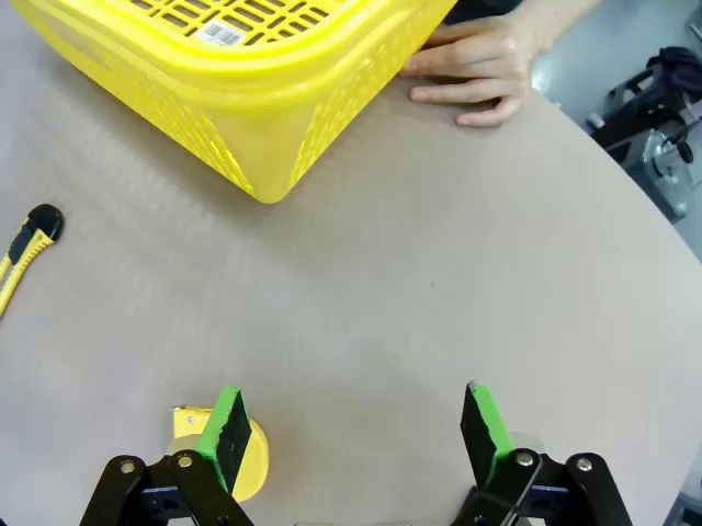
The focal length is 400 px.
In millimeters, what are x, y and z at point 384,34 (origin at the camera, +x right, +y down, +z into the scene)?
(9, -62, 90)

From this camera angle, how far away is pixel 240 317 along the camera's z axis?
0.813 feet

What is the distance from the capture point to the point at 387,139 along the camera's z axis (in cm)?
28.5

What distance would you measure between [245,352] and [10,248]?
20.0 cm

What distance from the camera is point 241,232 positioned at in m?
0.258

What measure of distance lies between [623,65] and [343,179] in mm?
2387

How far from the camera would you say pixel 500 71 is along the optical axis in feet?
0.859

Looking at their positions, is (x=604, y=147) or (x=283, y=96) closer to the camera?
(x=283, y=96)

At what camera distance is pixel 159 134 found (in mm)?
262

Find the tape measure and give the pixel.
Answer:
[253, 461]

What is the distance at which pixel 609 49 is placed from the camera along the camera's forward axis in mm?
1677

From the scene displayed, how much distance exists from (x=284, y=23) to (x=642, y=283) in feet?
1.288

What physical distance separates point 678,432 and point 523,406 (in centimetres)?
21.6

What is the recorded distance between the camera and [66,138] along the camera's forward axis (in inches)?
9.88

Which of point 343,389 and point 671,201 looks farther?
point 671,201

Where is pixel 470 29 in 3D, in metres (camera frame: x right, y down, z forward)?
(0.092, -0.191, 0.260)

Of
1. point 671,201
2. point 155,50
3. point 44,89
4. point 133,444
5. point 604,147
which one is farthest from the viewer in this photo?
point 604,147

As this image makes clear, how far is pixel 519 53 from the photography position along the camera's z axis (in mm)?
252
